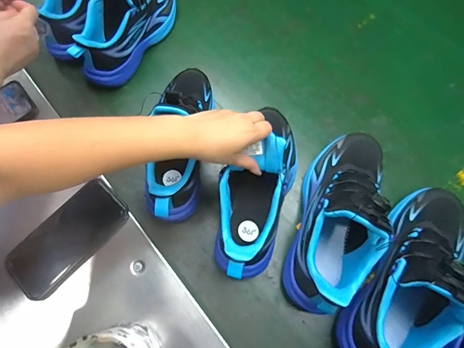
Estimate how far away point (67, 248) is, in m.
0.46
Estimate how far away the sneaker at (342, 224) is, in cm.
42.7
